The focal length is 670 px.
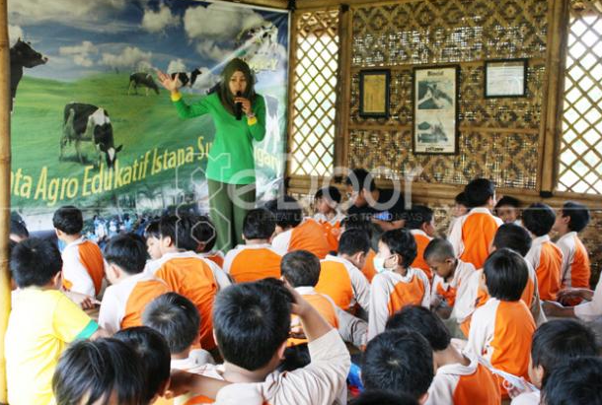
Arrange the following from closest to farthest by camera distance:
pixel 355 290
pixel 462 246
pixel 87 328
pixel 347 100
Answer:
1. pixel 87 328
2. pixel 355 290
3. pixel 462 246
4. pixel 347 100

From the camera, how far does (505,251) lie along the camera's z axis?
2708mm

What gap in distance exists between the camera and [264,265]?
3.57 metres

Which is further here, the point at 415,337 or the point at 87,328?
the point at 87,328

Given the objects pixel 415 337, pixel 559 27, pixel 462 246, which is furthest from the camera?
pixel 559 27

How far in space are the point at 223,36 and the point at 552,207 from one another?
3.24 meters

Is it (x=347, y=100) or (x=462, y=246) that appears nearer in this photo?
(x=462, y=246)

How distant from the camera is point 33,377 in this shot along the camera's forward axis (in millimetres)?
2057

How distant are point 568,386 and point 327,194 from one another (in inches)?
169

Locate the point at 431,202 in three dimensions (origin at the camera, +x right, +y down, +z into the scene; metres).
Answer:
(1.16, 0.00, 5.98)

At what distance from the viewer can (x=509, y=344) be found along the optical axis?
252cm

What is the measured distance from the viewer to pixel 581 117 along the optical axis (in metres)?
5.29

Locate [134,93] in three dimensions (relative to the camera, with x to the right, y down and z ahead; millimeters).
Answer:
(-1382, -911, 5583)

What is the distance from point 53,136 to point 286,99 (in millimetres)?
2489

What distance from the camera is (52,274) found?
2.23 metres

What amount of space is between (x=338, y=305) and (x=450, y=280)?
28.3 inches

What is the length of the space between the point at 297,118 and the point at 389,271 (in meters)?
3.92

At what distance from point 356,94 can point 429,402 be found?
16.0 ft

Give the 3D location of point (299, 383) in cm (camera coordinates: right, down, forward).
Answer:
(0, 41, 150)

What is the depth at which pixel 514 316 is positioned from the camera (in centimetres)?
256

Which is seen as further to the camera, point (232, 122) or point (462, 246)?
point (232, 122)

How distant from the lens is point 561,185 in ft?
17.9

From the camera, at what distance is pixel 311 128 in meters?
6.76
